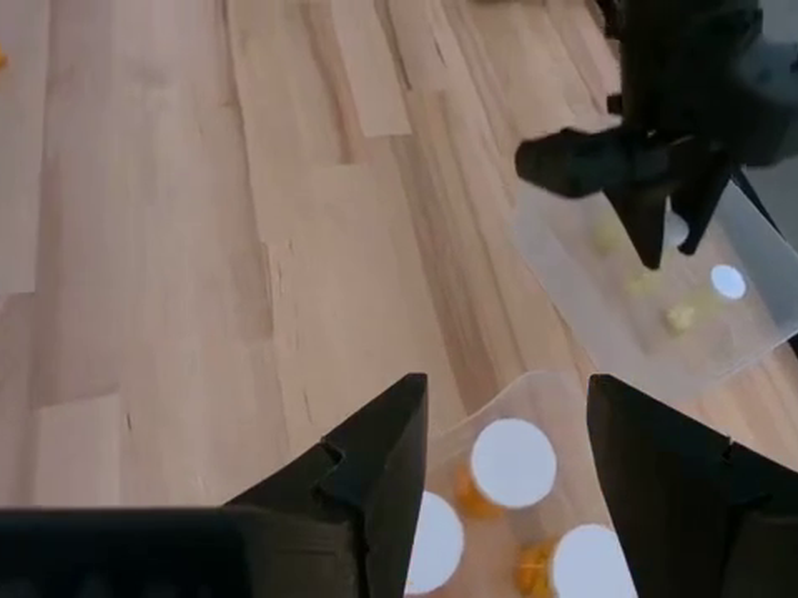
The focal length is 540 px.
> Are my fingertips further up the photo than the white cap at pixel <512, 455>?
yes
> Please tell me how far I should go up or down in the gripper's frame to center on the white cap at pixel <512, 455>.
down: 11.4 cm
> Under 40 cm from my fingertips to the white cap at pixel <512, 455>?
yes
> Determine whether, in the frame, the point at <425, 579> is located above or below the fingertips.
below
